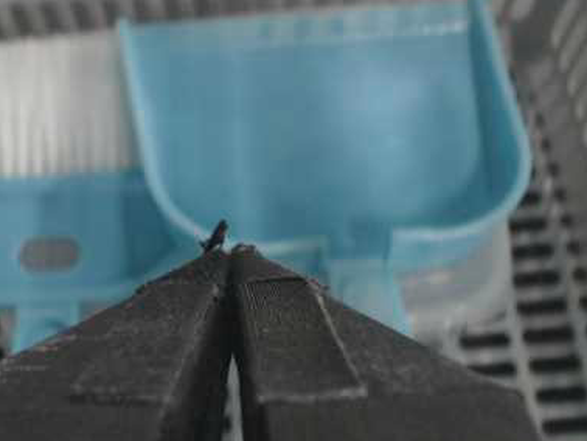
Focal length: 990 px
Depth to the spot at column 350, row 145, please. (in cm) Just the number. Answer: 40.8
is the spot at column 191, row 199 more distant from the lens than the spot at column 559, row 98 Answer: no
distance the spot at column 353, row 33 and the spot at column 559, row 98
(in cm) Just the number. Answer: 13.0
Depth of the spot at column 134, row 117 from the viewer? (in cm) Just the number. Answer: 38.4
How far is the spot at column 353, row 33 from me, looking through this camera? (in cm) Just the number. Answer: 43.5
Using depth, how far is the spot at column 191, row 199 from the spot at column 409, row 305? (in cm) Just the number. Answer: 9.4
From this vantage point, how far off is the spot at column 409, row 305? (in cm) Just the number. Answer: 38.0
